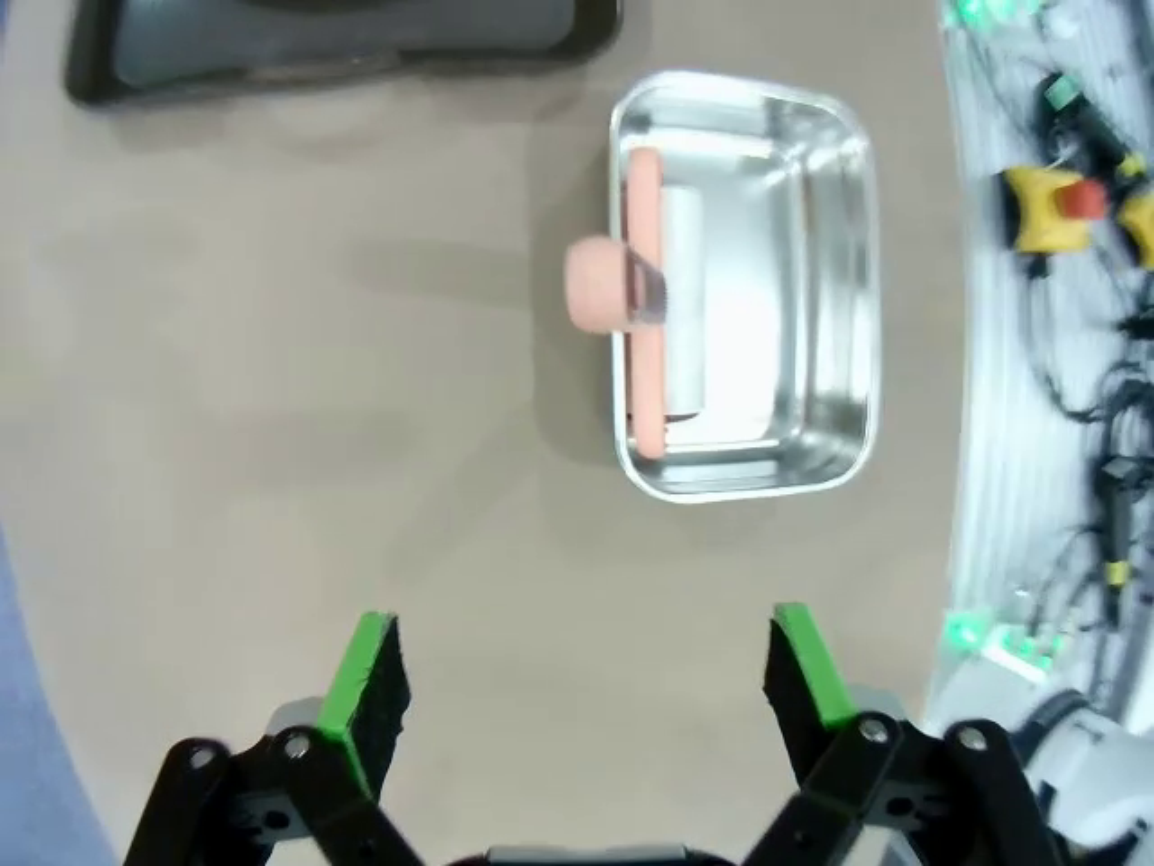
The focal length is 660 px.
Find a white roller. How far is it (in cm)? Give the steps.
Pixel: (682, 215)
Edge pixels: (681, 186), (686, 415)
Apparent span = √((686 - 681)² + (415 - 186)²) = 229 px
True span ≈ 10.1 cm
Distance = focal length × true span / apparent span = 660 × 10.1 / 229 = 29.1 cm
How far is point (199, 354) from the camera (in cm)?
28.5
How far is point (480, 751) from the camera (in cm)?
34.8
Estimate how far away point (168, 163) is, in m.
0.265
